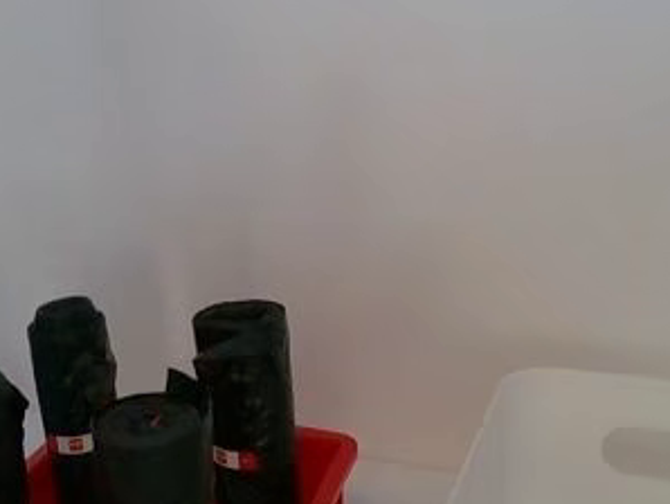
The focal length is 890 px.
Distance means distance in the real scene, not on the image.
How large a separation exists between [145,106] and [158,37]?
1.82 inches

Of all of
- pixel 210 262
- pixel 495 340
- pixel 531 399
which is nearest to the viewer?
pixel 531 399

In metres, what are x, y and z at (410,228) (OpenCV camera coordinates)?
(0.048, -0.014, 0.566)

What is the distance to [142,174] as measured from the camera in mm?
608

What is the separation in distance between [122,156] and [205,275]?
0.098 metres

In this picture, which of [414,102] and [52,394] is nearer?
[52,394]

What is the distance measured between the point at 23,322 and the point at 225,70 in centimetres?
26.1

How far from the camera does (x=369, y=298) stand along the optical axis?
589 mm

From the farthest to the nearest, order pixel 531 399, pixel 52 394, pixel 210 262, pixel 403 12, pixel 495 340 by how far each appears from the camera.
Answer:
pixel 210 262 → pixel 495 340 → pixel 403 12 → pixel 531 399 → pixel 52 394

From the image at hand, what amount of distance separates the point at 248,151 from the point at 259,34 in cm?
7.4

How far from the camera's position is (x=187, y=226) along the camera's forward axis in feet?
2.002

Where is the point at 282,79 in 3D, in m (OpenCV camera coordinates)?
(-0.033, -0.106, 0.561)

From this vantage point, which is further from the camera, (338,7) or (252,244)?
(252,244)

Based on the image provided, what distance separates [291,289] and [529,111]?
0.196m

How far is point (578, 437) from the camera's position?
490 millimetres

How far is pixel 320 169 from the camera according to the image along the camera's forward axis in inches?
22.51

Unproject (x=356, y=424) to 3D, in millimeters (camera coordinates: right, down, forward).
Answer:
(15, 122, 621)

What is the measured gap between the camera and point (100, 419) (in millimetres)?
343

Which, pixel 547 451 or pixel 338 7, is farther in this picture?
pixel 338 7

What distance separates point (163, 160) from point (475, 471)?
1.010 feet

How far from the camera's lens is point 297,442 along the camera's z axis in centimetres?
51.8

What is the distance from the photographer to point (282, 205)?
58.7 centimetres

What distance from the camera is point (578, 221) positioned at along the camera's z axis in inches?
21.07
